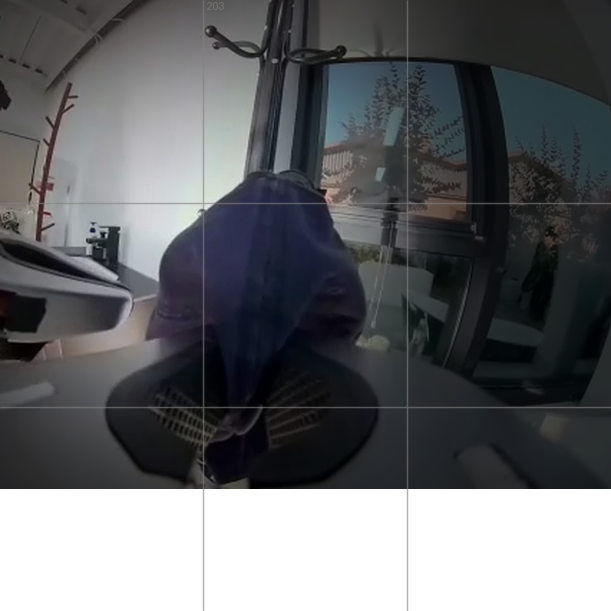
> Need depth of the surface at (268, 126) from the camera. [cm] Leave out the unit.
32.0
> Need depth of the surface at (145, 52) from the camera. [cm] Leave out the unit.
72.5
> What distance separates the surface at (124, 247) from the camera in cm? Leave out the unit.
72.8
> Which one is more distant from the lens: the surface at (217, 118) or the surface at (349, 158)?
surface at (349, 158)
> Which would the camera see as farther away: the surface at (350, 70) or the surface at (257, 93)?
surface at (350, 70)
